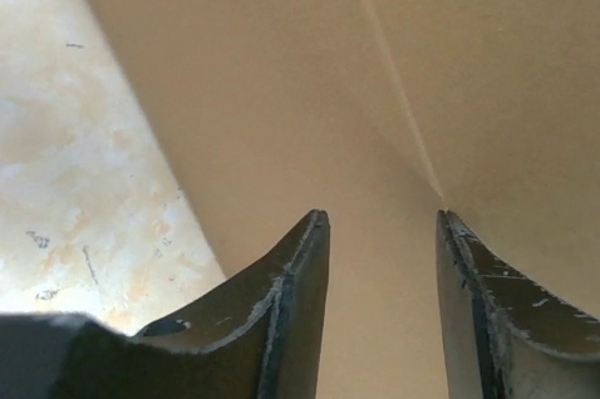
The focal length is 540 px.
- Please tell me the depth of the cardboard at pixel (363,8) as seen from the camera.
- ~0.135 m
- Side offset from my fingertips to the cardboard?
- 0.005 m to the left
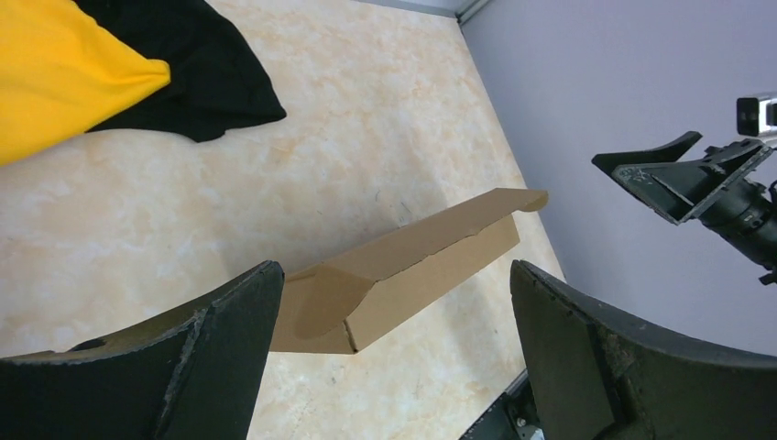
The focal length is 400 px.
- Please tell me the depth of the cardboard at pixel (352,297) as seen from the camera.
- ~0.247 m
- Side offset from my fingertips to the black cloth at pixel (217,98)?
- 0.206 m to the left
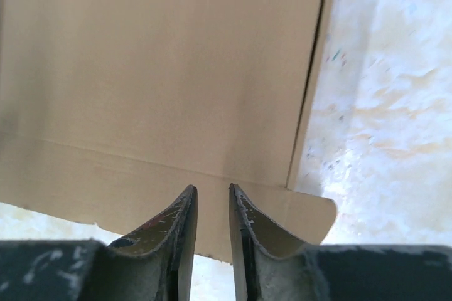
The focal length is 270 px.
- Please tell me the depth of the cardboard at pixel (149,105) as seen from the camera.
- ~0.198 m
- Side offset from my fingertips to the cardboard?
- 0.048 m to the left
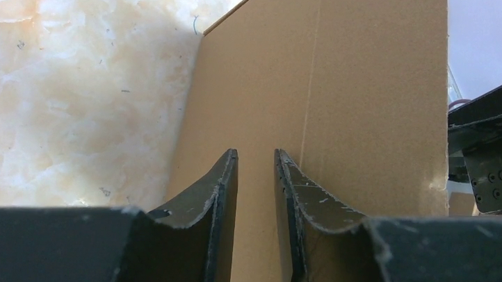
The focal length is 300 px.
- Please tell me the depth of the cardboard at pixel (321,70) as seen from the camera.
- ~0.154 m
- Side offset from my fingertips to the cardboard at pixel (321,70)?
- 0.034 m to the right
